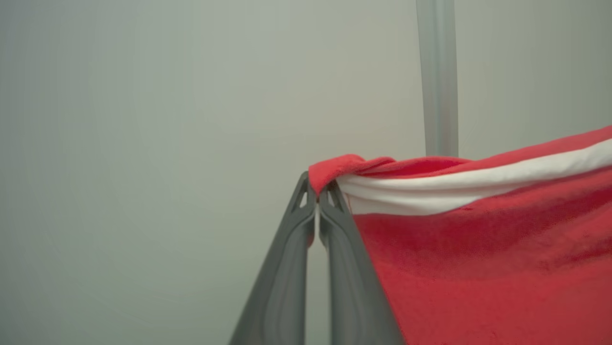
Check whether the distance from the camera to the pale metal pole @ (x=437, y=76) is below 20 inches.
yes
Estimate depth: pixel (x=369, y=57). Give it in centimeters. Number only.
38.3
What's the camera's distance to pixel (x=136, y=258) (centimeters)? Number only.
40.6
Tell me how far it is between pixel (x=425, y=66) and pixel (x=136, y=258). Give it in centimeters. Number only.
61.7
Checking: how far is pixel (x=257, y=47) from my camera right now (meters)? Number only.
0.353
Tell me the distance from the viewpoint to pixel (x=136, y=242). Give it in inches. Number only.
15.7
